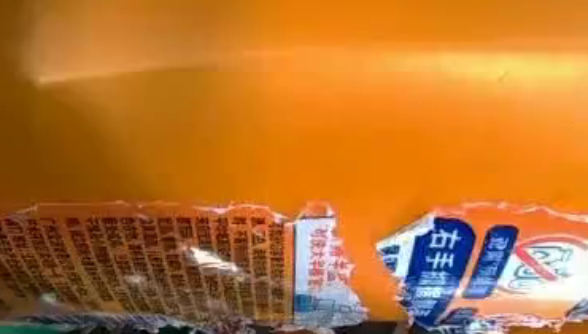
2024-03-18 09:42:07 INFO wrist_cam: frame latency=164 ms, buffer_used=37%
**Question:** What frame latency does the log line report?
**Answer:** 164 ms

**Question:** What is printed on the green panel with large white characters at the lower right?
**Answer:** The panel is blue, not green; it starts with 右手.

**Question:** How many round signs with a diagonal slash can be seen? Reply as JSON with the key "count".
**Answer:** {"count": 1}

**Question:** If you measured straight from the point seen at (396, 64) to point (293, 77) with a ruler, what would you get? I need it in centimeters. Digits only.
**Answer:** 1.3

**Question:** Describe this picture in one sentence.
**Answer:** A shiny orange surface, probably part of a plastic bottle or container, fills most of the view, with torn printed labels along the bottom.

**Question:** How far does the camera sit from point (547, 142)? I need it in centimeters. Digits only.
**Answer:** 9.3

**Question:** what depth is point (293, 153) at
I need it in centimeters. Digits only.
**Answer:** 9.3

